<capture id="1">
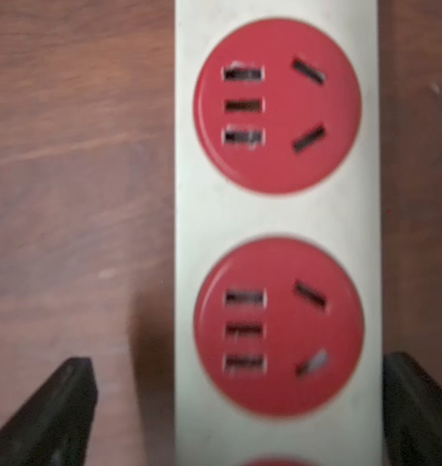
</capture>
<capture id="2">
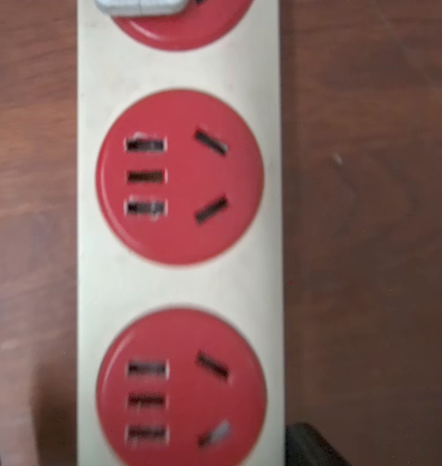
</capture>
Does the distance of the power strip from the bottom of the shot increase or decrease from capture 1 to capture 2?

decrease

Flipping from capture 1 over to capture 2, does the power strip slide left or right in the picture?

left

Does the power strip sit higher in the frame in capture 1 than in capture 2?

yes

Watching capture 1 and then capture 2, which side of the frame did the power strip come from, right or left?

right

